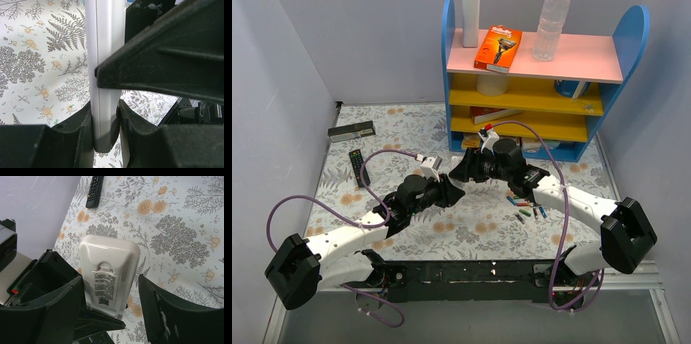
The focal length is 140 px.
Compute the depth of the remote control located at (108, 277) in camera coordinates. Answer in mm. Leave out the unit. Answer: 117
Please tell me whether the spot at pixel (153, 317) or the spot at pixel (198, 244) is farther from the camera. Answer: spot at pixel (198, 244)
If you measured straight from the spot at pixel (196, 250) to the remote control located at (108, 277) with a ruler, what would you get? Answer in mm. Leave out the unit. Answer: 218
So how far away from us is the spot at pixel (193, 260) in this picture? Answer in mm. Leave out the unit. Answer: 260
